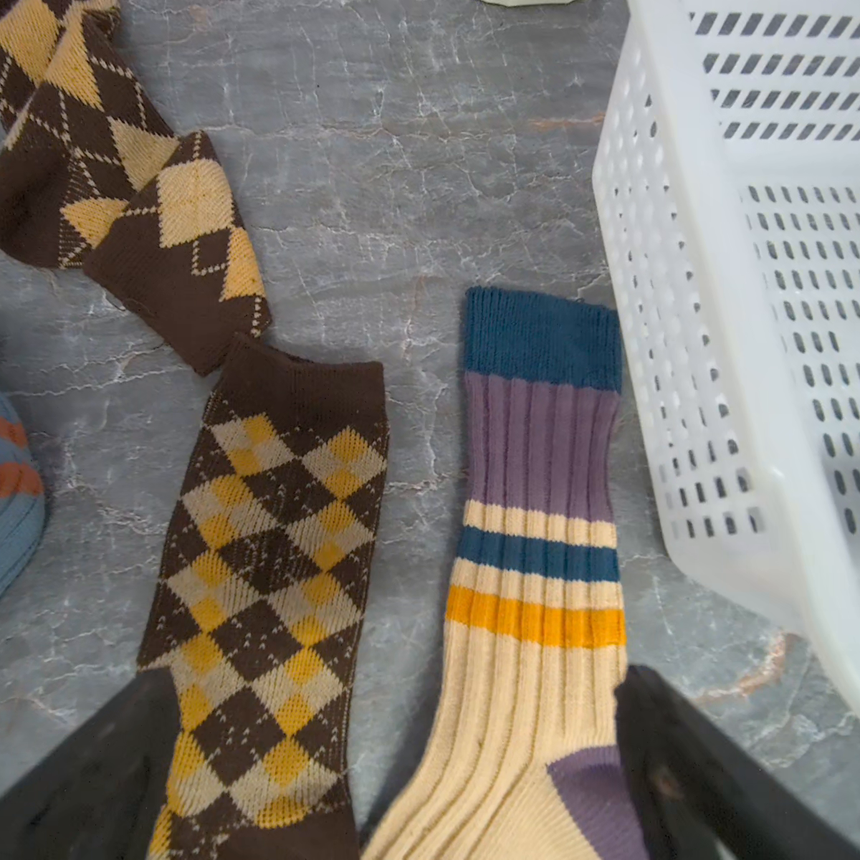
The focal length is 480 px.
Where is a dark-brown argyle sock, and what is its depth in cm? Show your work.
Location: (257, 613)
Edges: (155, 595), (363, 609)
Size in pixels = √((363 - 155)² + (609 - 595)²) = 208 px
Actual size ≈ 7.7 cm
Distance from the camera = focal length · actual size / size in pixels = 480 · 7.7 / 208 = 17.8 cm
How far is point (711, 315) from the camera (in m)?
0.139
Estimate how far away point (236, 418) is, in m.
0.199
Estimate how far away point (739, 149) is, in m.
0.250
